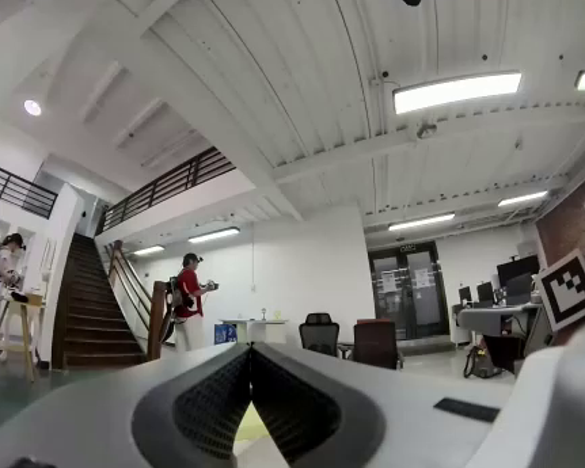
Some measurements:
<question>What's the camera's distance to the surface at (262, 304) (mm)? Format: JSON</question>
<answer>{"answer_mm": 3373}</answer>
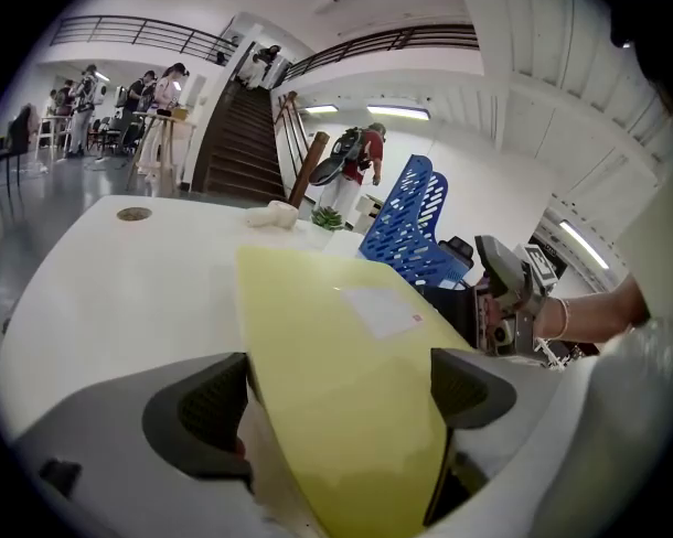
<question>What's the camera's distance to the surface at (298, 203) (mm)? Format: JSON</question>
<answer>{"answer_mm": 2508}</answer>
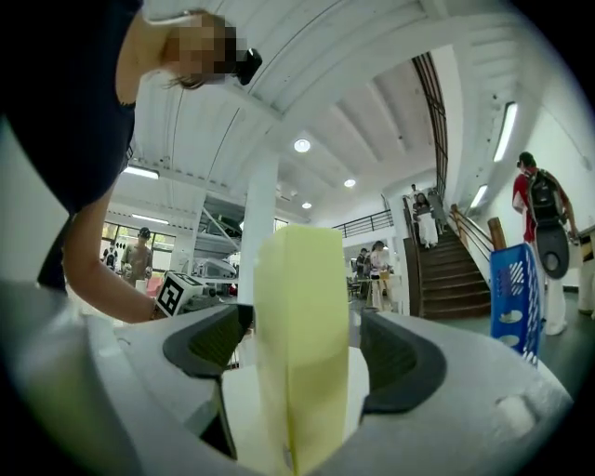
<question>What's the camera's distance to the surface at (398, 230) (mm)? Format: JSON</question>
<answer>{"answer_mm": 2013}</answer>
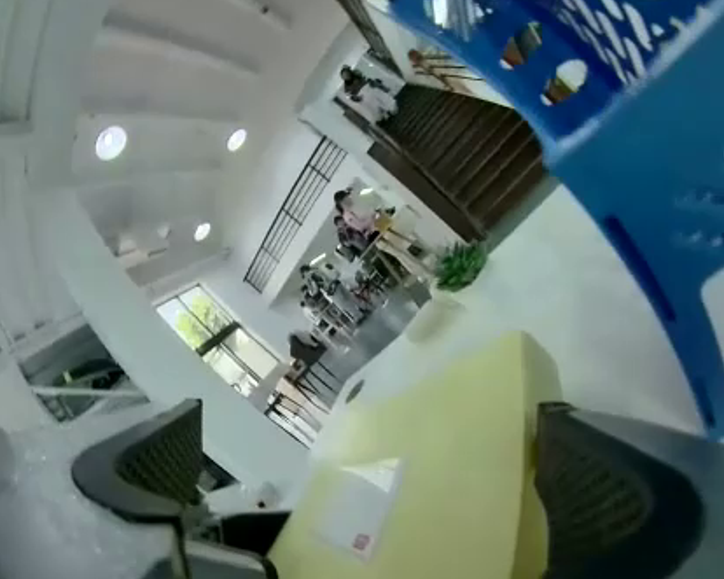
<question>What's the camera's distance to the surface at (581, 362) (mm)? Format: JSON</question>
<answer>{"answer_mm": 133}</answer>
